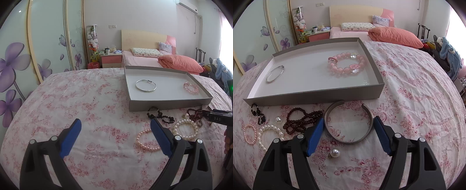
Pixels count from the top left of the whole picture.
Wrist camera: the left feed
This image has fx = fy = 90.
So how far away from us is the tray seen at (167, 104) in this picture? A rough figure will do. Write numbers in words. one hundred eighty-eight millimetres
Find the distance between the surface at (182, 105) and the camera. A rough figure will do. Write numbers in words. one hundred ninety-two millimetres
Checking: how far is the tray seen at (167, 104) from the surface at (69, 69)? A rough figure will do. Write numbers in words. one thousand five hundred millimetres
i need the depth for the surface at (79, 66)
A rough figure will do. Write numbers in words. one thousand six hundred fifty-four millimetres
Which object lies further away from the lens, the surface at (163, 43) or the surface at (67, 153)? the surface at (163, 43)
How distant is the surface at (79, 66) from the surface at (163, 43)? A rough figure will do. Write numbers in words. two thousand twenty-five millimetres
